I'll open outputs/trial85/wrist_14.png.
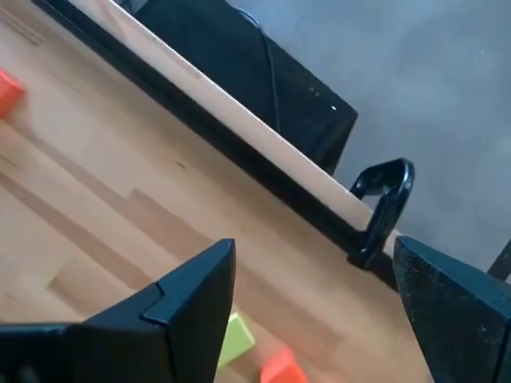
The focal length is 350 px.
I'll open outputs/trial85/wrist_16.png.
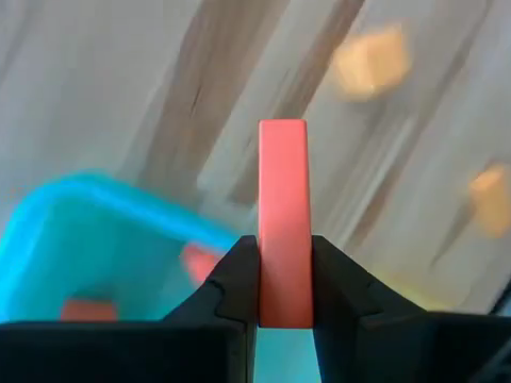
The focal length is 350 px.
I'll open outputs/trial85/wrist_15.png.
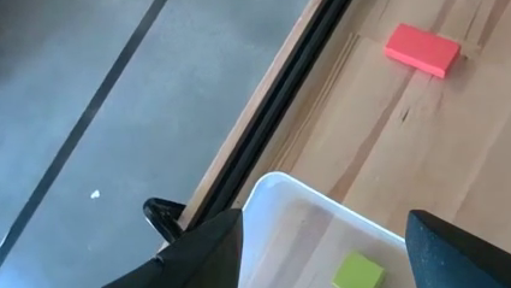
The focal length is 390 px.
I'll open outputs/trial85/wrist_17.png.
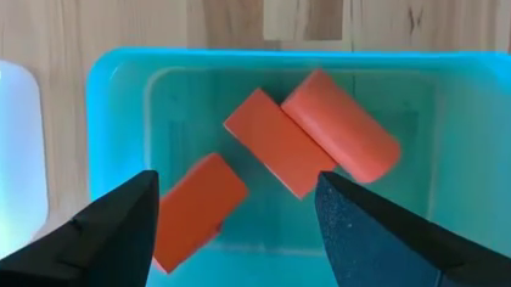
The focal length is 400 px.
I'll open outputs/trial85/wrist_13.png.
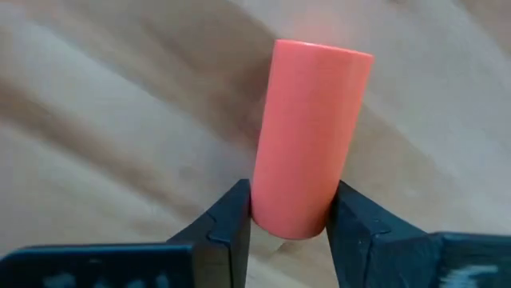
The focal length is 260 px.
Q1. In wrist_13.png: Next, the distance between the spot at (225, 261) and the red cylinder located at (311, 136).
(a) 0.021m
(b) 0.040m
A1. (b) 0.040m

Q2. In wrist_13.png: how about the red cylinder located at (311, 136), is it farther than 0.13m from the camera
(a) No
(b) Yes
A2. (a) No

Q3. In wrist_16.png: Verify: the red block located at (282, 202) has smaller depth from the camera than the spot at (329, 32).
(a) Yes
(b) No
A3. (a) Yes

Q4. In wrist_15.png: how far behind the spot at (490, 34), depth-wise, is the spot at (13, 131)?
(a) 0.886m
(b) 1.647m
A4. (b) 1.647m

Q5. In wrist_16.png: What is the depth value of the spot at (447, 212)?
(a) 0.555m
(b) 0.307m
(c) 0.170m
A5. (b) 0.307m

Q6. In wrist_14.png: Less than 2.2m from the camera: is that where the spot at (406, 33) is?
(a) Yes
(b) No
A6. (a) Yes

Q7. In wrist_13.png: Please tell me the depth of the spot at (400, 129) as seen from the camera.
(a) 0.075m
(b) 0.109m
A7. (b) 0.109m

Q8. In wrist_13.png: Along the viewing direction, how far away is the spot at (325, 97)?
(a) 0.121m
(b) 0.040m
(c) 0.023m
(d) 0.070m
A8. (d) 0.070m

